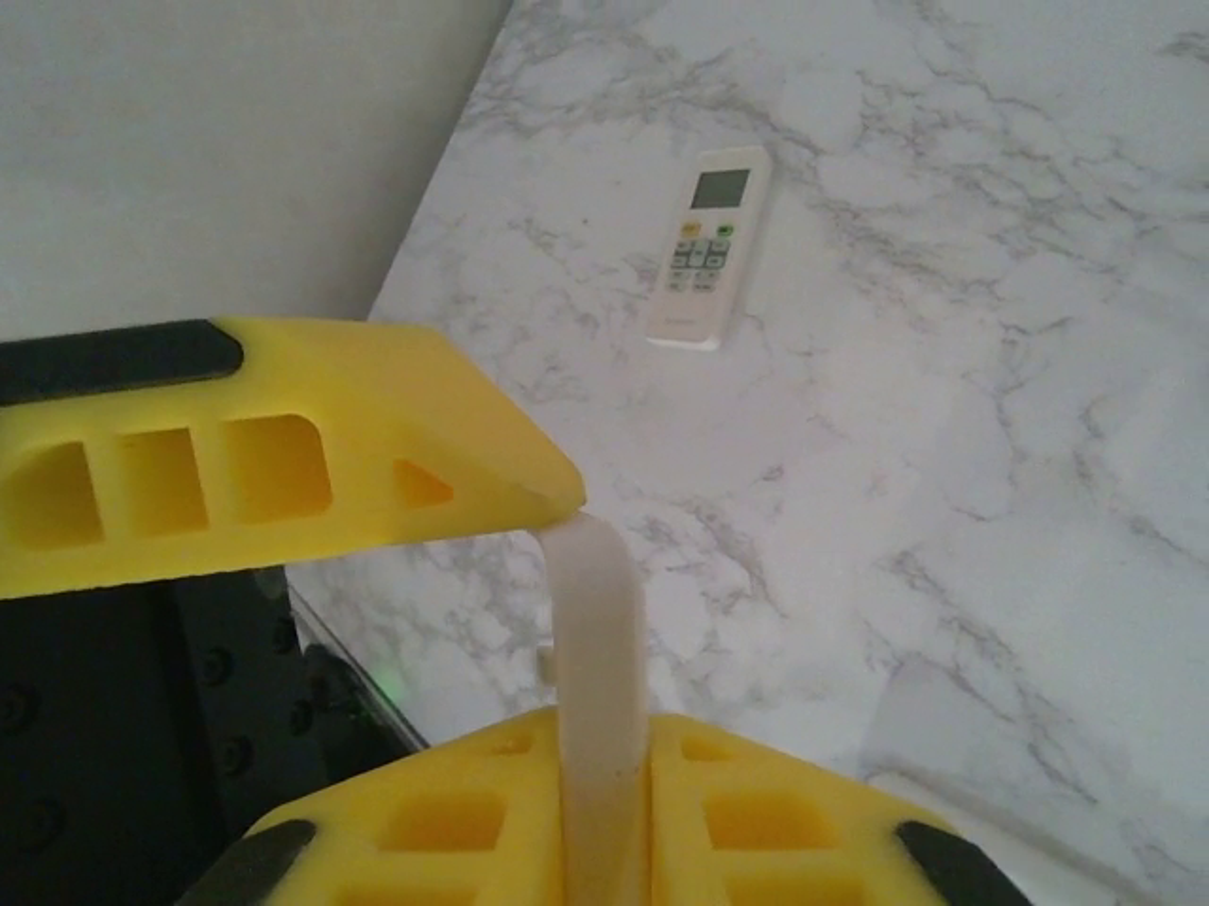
<question>What's the length of the vector from the tabletop seen at [981, 378] to the plate seen at [983, 827] in cm? Leave out the unit.</question>
<answer>20.3</answer>
<question>How long does the remote control seen at [705, 250] measure from end to end in cm? Leave out the unit.</question>
<answer>13.4</answer>
<question>Which is the more faraway one, the remote control seen at [705, 250] or the plate seen at [983, 827]?</question>
<answer>remote control</answer>
